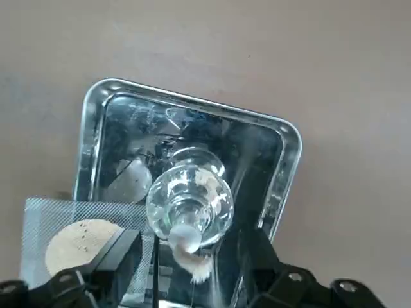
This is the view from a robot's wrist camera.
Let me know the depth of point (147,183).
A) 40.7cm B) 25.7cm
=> B) 25.7cm
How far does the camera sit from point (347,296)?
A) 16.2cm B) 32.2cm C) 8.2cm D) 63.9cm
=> C) 8.2cm
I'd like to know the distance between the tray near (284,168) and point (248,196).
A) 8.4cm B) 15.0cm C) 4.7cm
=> C) 4.7cm
